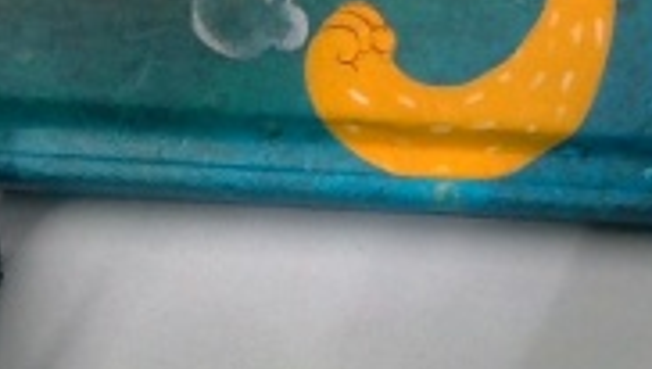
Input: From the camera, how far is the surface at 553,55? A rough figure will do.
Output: Close to 9 cm.
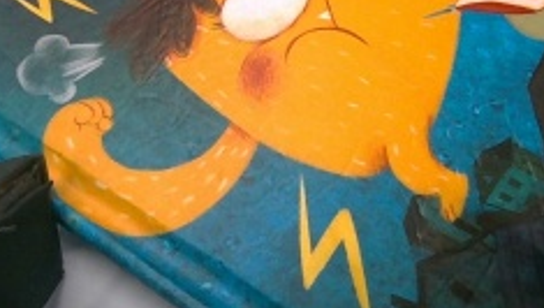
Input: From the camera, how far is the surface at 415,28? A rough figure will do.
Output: Close to 12 cm.
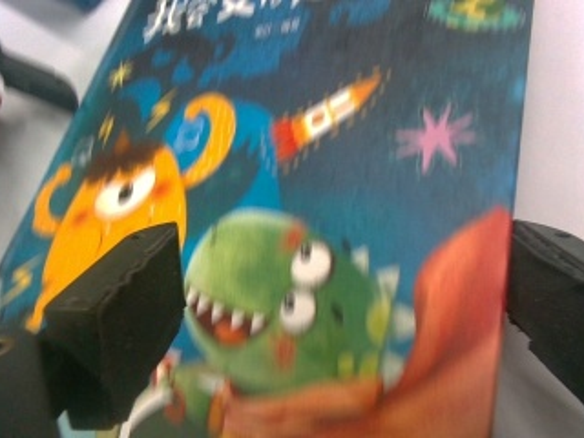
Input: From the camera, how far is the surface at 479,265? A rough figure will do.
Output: Close to 9 cm.
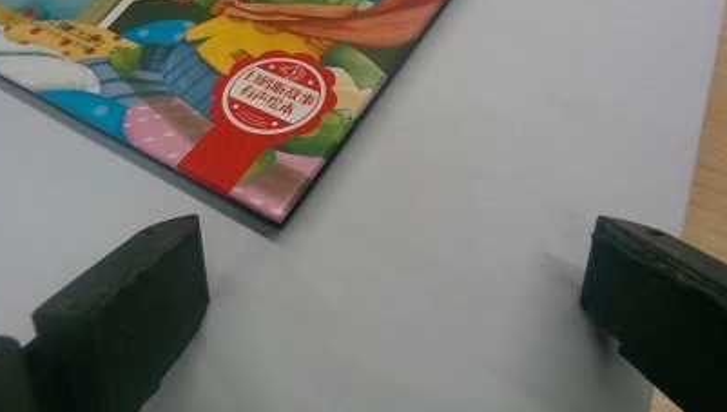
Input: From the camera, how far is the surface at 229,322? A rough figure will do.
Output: Close to 9 cm.
